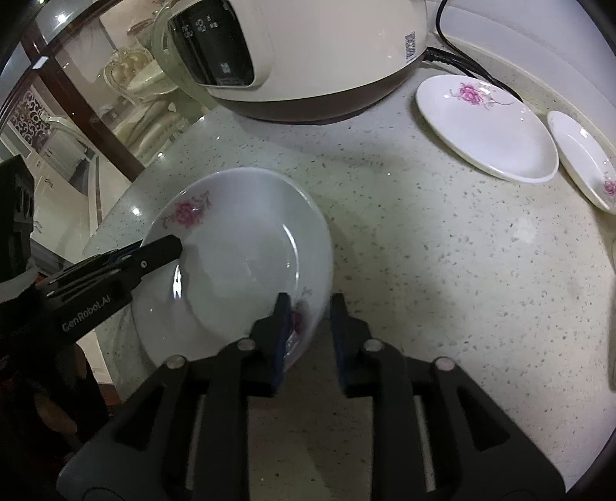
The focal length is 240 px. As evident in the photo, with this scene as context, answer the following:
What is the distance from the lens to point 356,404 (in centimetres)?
10.5

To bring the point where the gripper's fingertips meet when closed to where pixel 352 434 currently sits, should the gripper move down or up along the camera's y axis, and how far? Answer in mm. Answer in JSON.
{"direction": "down", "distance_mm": 67}

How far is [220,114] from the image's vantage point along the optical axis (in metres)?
0.27

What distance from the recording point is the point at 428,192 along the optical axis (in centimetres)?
15.3

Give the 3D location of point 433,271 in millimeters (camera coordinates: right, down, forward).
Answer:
(74, 16, 129)

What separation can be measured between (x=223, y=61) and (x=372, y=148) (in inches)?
5.73

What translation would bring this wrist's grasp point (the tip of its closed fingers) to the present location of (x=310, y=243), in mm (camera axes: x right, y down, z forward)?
(-1, -36, 7)

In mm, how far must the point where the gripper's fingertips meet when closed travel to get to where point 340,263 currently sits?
33

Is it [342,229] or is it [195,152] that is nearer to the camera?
[342,229]

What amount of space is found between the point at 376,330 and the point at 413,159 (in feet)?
0.44

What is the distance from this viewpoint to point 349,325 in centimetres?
9.0

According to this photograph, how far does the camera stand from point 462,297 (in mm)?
118

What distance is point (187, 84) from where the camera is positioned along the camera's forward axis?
536 millimetres

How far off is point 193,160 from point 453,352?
28.7 cm

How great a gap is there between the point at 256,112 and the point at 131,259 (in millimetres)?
175

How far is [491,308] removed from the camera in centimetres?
11.0

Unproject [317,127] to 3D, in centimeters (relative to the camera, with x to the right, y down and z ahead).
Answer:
(0.6, -11.1, 20.9)

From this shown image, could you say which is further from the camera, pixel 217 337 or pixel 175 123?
pixel 175 123

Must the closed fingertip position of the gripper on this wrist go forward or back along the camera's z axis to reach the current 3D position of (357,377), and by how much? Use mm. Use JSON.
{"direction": "back", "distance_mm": 63}

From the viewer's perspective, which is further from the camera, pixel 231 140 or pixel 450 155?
pixel 231 140

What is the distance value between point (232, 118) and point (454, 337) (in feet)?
1.01

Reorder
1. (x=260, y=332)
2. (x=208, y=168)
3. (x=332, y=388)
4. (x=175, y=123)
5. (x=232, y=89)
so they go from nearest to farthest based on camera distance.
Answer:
(x=260, y=332), (x=332, y=388), (x=232, y=89), (x=208, y=168), (x=175, y=123)

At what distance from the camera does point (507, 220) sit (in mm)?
130

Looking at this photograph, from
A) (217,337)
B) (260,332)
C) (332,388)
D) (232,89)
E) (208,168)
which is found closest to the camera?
(260,332)

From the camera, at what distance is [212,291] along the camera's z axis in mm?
151

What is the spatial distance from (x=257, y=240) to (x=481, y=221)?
0.16 meters

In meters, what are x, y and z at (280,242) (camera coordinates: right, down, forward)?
(-0.019, -0.001, 0.154)
